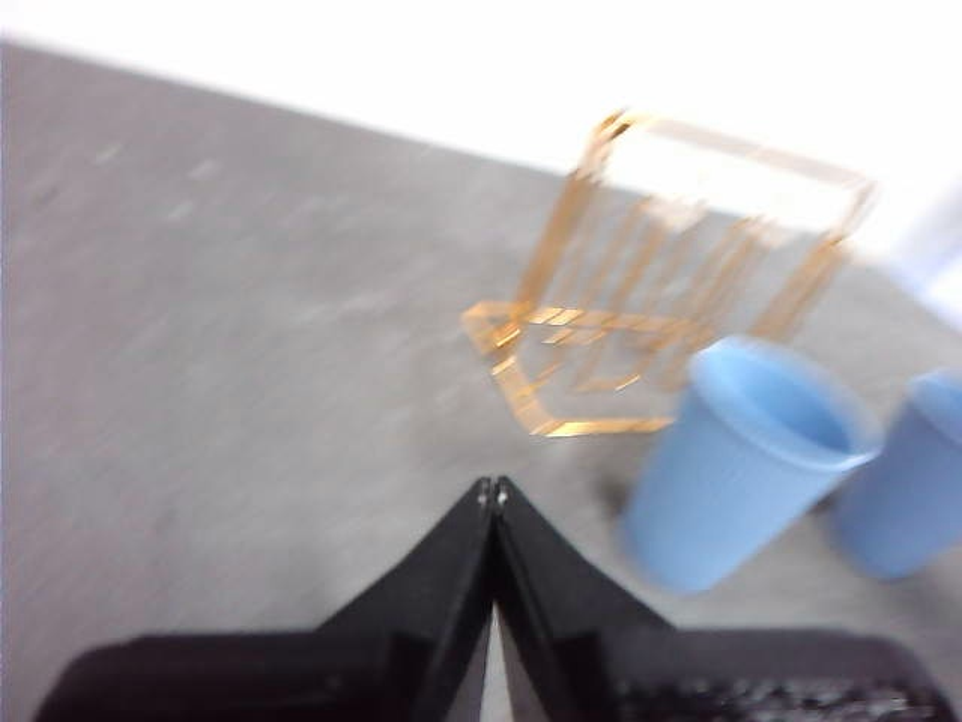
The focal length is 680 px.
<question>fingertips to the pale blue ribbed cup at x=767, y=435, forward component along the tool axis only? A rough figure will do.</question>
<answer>6in</answer>
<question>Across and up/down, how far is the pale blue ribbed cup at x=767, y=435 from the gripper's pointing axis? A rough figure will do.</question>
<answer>5in to the right / 2in down</answer>
